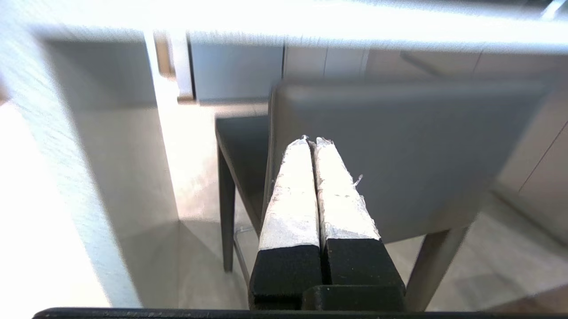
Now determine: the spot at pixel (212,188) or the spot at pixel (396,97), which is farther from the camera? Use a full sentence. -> In this photo, of the spot at pixel (212,188) and the spot at pixel (396,97), the more distant one is the spot at pixel (212,188).
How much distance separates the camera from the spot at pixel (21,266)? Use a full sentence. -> The estimated depth of the spot at pixel (21,266) from the camera is 97.0 centimeters.
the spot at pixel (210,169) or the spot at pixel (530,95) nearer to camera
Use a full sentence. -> In the depth comparison of the spot at pixel (210,169) and the spot at pixel (530,95), the closer one is the spot at pixel (530,95).
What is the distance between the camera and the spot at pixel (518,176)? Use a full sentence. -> The estimated depth of the spot at pixel (518,176) from the camera is 133.8 centimeters.
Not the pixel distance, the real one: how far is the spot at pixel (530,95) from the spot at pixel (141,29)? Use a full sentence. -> The straight-line distance between the spot at pixel (530,95) and the spot at pixel (141,29) is 45.5 centimeters.
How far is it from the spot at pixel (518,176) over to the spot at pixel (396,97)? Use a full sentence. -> The distance of the spot at pixel (518,176) from the spot at pixel (396,97) is about 144.3 centimeters.
